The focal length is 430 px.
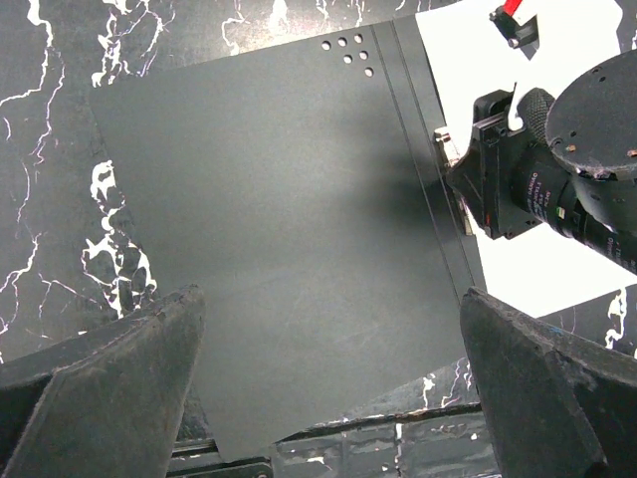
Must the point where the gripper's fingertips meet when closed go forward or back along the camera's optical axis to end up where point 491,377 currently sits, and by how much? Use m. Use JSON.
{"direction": "back", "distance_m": 0.032}

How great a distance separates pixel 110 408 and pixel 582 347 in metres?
0.100

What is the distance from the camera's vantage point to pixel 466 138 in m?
0.384

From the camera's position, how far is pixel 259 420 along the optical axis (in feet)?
1.147

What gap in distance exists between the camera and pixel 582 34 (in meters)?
0.414

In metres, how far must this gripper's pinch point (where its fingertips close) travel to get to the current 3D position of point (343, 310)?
0.219

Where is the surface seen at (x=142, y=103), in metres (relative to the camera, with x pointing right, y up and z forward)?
(-0.133, 0.103, 0.333)

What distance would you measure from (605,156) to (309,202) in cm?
23.5

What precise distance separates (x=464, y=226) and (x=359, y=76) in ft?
0.530

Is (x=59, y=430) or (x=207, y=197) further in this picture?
(x=207, y=197)

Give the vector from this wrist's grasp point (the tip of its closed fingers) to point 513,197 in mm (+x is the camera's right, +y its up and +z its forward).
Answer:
(121, 46, 123)

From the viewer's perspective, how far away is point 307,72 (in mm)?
358

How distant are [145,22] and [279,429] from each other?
337 mm

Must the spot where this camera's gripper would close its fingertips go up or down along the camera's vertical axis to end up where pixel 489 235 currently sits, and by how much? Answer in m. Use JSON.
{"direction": "up", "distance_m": 0.022}

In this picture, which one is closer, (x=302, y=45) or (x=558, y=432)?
(x=558, y=432)

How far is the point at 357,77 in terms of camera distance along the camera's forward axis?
0.366m

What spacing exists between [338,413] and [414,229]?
0.561 ft

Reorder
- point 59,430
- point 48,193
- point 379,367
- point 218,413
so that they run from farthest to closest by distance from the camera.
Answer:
point 379,367
point 218,413
point 48,193
point 59,430

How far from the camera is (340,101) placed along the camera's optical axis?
1.192 ft

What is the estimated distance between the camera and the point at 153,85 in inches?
13.16

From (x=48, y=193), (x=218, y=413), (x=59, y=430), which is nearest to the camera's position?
(x=59, y=430)

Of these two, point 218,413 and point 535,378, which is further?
point 218,413

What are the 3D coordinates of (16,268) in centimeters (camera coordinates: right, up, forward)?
(-21.6, -2.1, 31.6)

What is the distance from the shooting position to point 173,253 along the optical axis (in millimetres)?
336

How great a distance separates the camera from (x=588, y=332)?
41.5 cm

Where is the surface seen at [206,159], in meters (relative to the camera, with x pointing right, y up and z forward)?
(-0.087, 0.062, 0.342)

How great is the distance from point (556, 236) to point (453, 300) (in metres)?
0.125
